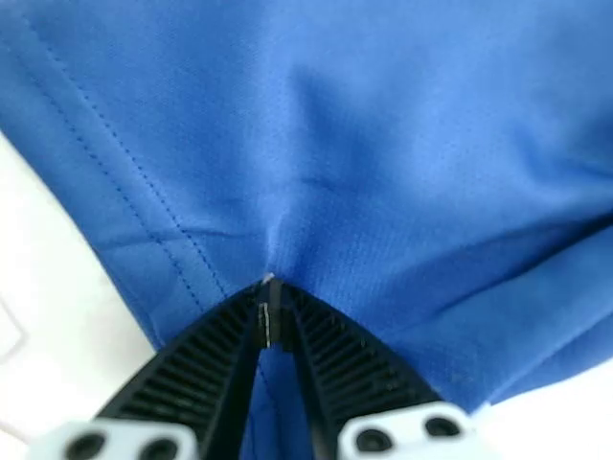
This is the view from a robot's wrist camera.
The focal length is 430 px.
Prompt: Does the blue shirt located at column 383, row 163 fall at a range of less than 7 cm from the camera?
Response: No.

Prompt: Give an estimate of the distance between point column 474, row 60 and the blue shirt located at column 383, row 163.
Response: The real-world distance between point column 474, row 60 and the blue shirt located at column 383, row 163 is approximately 3 cm.

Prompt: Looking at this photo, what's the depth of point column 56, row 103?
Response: The range from the camera to point column 56, row 103 is 11 cm.

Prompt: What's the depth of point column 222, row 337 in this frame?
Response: Point column 222, row 337 is at a depth of 10 cm.

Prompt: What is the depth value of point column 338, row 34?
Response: Seen from the camera, point column 338, row 34 lies at a depth of 11 cm.

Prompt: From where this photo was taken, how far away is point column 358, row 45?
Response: In this image, the depth of point column 358, row 45 is roughly 11 cm.

